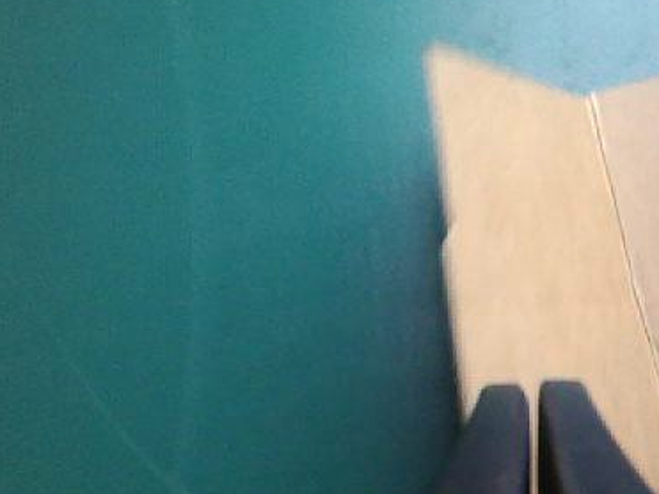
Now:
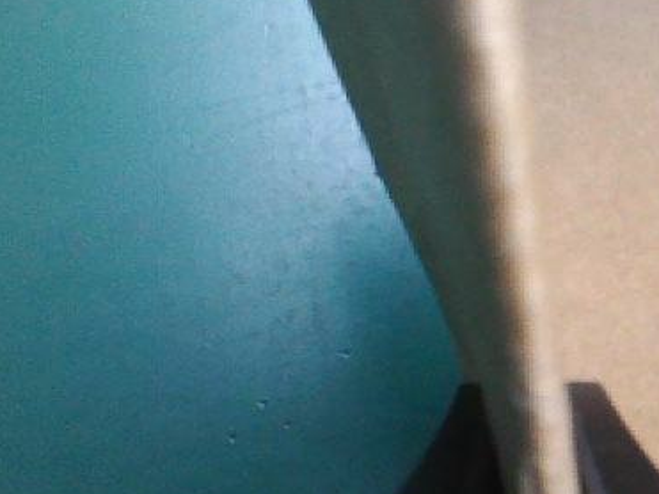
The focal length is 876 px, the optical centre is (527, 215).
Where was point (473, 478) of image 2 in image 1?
on the gripper
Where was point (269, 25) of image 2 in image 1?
out of view
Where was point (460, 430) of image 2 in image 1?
on the gripper
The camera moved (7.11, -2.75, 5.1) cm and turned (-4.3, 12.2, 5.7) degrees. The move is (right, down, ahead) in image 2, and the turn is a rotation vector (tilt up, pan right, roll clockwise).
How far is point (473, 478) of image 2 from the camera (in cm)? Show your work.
Match in image 1: it moves with the camera, so can't triangulate
Depth by eye: about 9.0 cm
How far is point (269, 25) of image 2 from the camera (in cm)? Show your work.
Match in image 1: out of view, so can't triangulate
Depth by eye: about 30.7 cm
